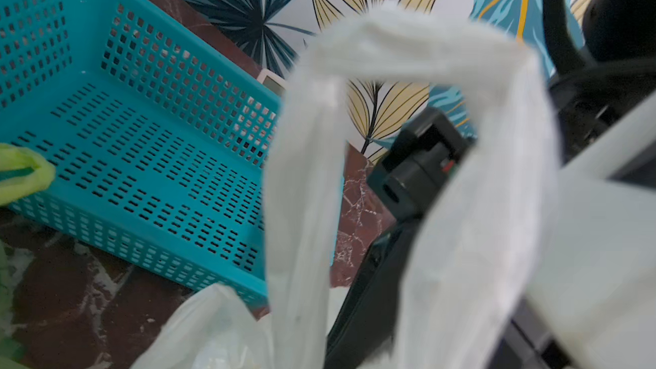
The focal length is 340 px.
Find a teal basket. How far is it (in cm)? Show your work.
Location: (29, 53)
Opposite edges: (30, 218), (154, 6)
Span in pixels = √((154 - 30)² + (218 - 6)²) = 246 px
Real span ≈ 24.8 cm
Depth = focal length · real span / span in pixels = 340 · 24.8 / 246 = 34.3 cm
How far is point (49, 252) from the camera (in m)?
0.297
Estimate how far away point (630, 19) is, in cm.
10.3
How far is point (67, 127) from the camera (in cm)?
35.9
